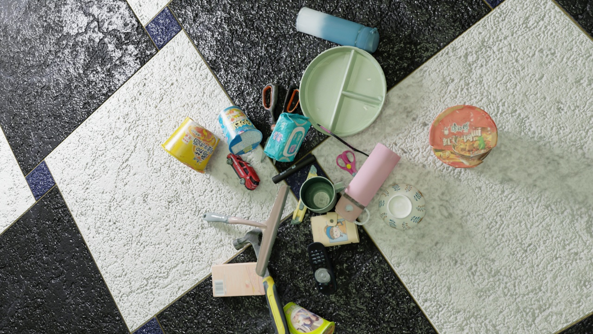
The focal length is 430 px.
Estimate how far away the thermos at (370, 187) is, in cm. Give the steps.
Edge pixels: (390, 149), (342, 217)
Real size parallel to the image plane ~ 20.1 cm
Apparent size = sqrt((390 - 342)**2 + (217 - 149)**2) = 83 px
Distance = focal length * real size / apparent size = 430 * 20.1 / 83 = 104.1 cm
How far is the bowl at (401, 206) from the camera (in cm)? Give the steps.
Edge pixels: (378, 206), (425, 206)
Real size parallel to the image plane ~ 11.2 cm
Apparent size = 425 - 378 = 47 px
Distance = focal length * real size / apparent size = 430 * 11.2 / 47 = 102.5 cm
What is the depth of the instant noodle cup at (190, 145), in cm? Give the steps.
Edge pixels: (162, 143), (204, 171)
Real size parallel to the image plane ~ 14.0 cm
Apparent size = sqrt((204 - 162)**2 + (171 - 143)**2) = 50 px
Distance = focal length * real size / apparent size = 430 * 14.0 / 50 = 120.4 cm
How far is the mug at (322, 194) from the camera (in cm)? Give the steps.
Edge pixels: (300, 188), (344, 188)
Real size parallel to the image plane ~ 11.1 cm
Apparent size = 344 - 300 = 44 px
Distance = focal length * real size / apparent size = 430 * 11.1 / 44 = 108.5 cm
